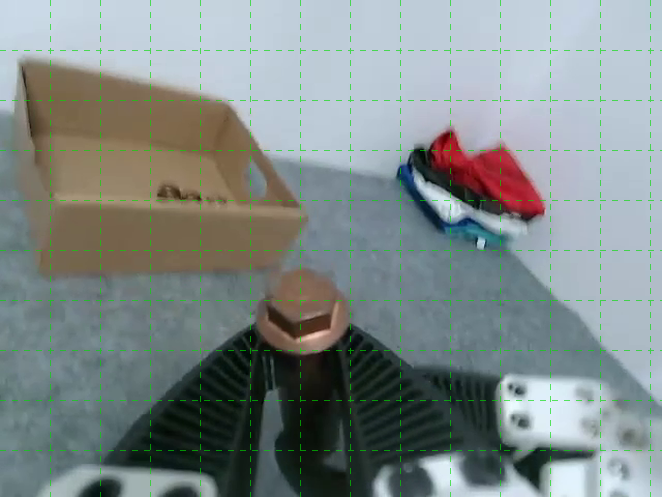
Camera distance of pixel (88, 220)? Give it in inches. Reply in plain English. Looking through the camera, pixel (88, 220) is about 11 inches away.
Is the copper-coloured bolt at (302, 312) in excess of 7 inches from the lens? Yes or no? no
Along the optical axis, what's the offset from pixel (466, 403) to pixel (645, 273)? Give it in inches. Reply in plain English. With pixel (466, 403) set to zero depth, pixel (645, 273) sits at 18 inches.
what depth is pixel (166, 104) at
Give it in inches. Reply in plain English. In camera coordinates, pixel (166, 104) has a depth of 18 inches.
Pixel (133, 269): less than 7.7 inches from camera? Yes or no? no
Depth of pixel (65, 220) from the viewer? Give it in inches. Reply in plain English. From the look of it, pixel (65, 220) is 11 inches from the camera.
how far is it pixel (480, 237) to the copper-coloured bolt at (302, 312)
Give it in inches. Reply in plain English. The 3D distance between pixel (480, 237) and the copper-coloured bolt at (302, 312) comes to 25 inches.
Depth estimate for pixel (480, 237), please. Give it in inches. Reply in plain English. The distance from the camera to pixel (480, 237) is 27 inches.
